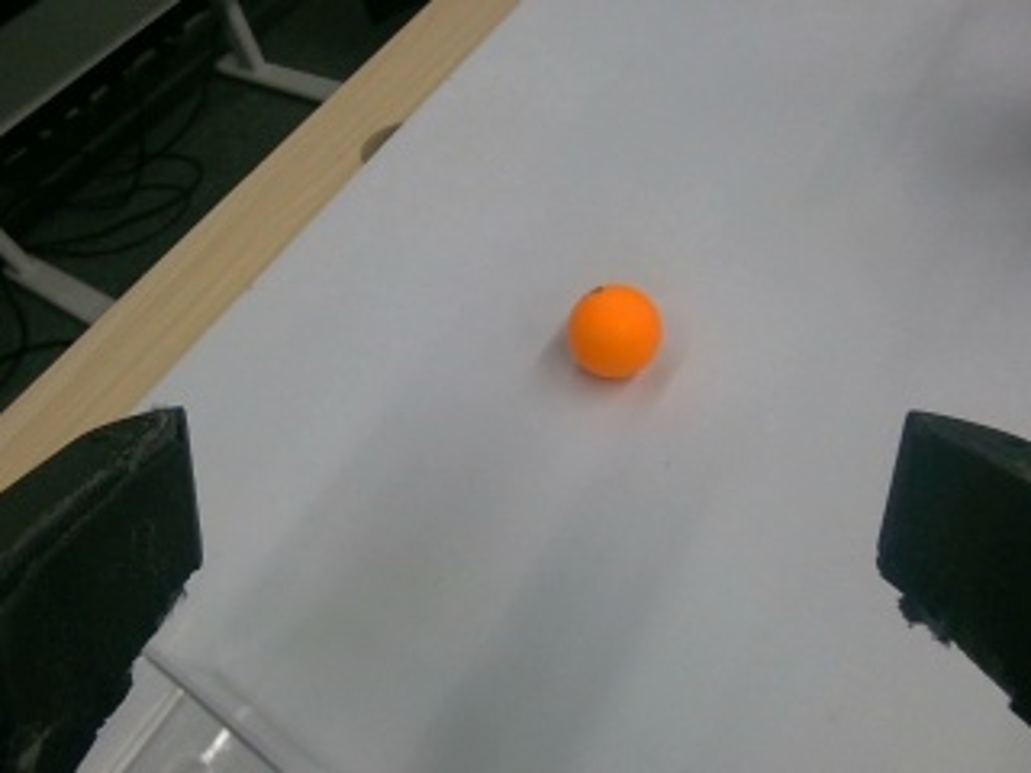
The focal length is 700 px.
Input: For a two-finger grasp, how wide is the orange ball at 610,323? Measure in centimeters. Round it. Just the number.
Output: 4
